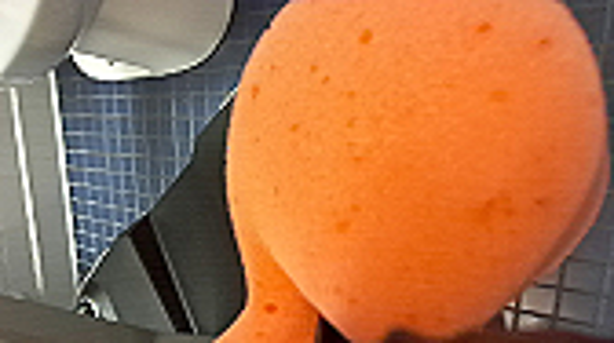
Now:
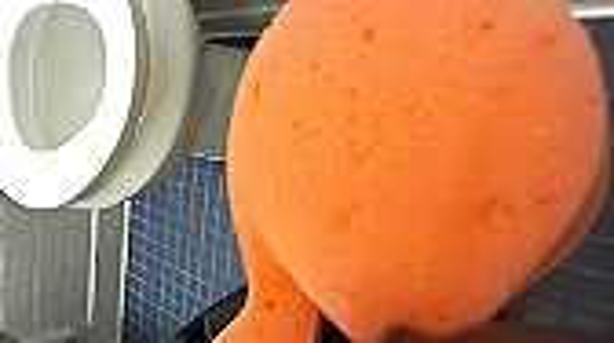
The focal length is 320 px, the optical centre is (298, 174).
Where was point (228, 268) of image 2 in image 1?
hidden
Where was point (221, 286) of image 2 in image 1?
hidden
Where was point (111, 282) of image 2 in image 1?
[57, 240]
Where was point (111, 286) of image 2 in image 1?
[58, 244]
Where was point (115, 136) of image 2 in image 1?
out of view
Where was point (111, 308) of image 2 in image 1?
[62, 268]
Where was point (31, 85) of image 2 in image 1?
out of view
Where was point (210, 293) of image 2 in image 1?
hidden
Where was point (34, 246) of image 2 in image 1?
out of view
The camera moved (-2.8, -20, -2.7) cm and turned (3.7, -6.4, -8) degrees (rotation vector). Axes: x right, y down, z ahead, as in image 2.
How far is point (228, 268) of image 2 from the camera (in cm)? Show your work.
In image 1: hidden, so can't triangulate
Depth by eye ≈ 86.5 cm
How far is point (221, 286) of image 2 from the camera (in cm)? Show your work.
In image 1: hidden, so can't triangulate
Depth by eye ≈ 88.3 cm
